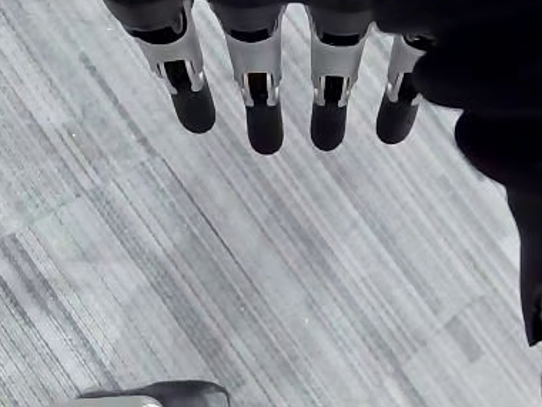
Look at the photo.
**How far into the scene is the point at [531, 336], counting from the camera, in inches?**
~2.8 in

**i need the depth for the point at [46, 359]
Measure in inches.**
~22.5 in

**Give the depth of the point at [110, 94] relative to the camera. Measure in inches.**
~26.0 in

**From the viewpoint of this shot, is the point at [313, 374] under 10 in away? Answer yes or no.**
No

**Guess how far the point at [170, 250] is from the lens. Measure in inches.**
~24.1 in

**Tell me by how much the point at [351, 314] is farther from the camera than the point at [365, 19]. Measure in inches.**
~19.3 in

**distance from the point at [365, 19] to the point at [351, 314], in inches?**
~21.3 in

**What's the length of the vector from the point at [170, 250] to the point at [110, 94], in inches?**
~9.4 in

